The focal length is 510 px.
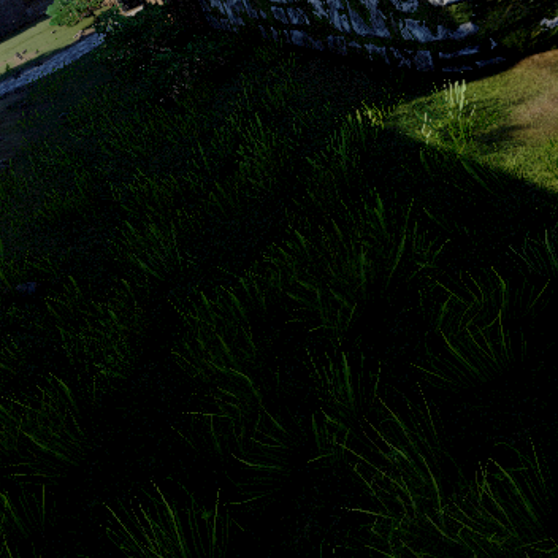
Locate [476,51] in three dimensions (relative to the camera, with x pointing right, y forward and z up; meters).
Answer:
(2.37, 5.87, 2.76)

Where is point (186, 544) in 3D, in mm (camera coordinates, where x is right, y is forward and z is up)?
(-554, 3211, -1506)

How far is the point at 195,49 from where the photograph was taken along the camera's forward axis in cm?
910

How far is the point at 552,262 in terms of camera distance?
12.1 ft

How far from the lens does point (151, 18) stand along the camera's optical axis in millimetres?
11712

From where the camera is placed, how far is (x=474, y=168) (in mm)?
4805

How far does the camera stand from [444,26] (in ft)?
19.0

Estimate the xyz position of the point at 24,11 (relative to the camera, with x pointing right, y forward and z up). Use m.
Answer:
(-19.38, 34.91, 20.32)

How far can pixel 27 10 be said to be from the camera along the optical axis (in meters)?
33.8

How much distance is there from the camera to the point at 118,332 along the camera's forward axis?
16.8ft

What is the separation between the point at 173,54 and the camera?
30.7 ft

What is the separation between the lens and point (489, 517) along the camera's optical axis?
111 inches
